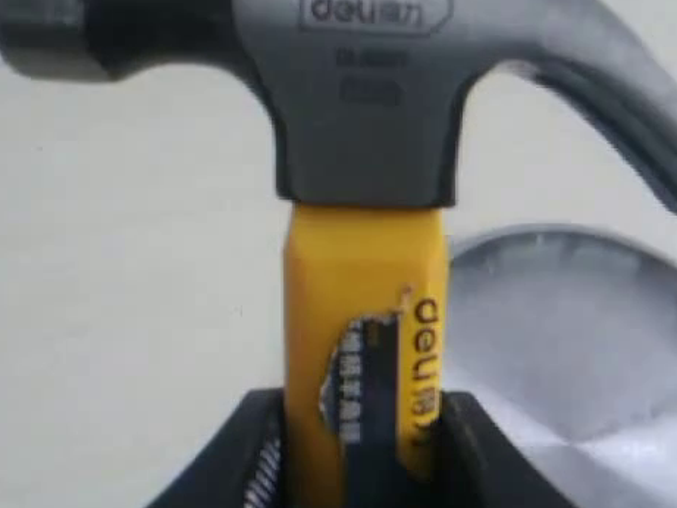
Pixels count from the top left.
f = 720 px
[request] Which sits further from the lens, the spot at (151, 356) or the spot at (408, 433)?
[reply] The farther one is the spot at (151, 356).
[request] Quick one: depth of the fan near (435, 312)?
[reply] I can't find the fan in this picture.
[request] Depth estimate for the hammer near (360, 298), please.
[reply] About 0.096m from the camera.
